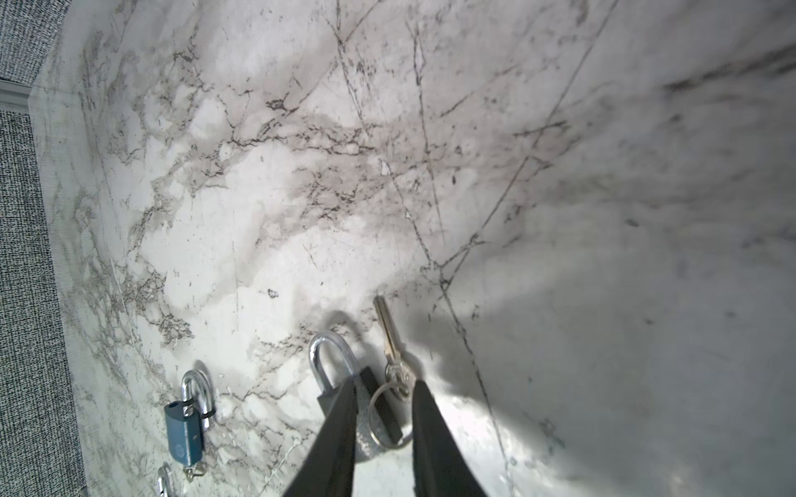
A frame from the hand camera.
Q1. If the wrist camera were aimed at the key at (399,371), which way should it pan to aim at the blue padlock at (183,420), right or left?
A1. left

Q2. If the blue padlock were mistakenly moved to exactly where the key at (399,371) is, would it shift to the right or left?
A2. right

Q3. Applying a synthetic depth-of-field filter focused right near the lens, which would lose more detail, the blue padlock or the key at (399,371)?
A3. the blue padlock

Q4. Suppose a person claims the blue padlock is closer to the lens than the key at (399,371). Is that person wrong or right?
A4. wrong

